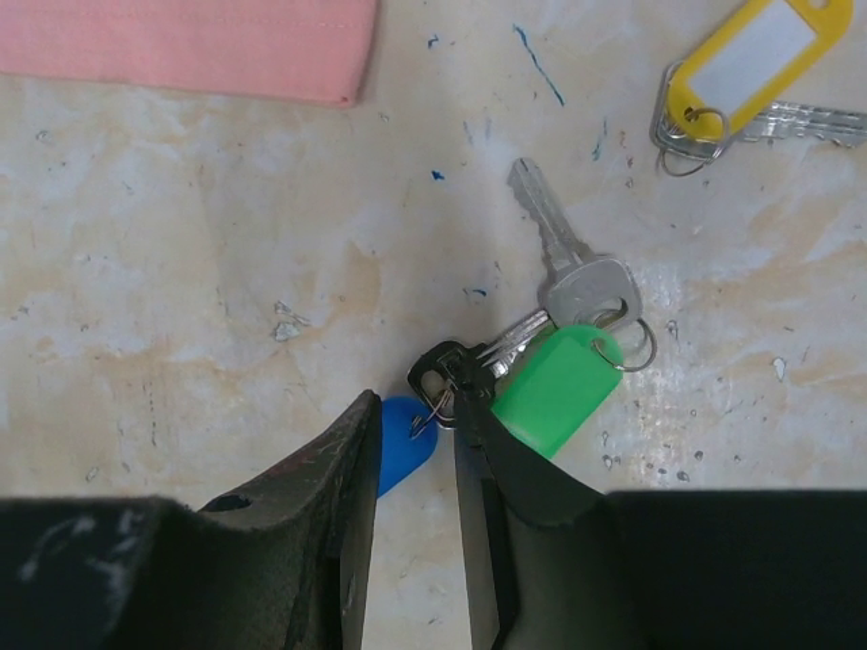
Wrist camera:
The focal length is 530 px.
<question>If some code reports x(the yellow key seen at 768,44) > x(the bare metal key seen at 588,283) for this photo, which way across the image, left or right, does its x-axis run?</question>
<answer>Right</answer>
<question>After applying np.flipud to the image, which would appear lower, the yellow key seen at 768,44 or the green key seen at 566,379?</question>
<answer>The yellow key</answer>
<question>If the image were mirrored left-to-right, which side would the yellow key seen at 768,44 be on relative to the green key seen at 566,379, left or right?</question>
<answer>Left</answer>
